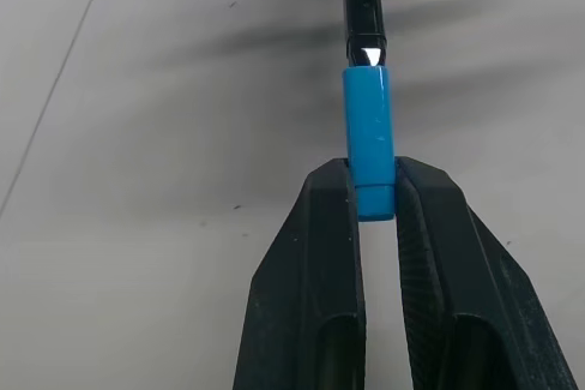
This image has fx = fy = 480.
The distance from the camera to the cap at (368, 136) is 10 cm.
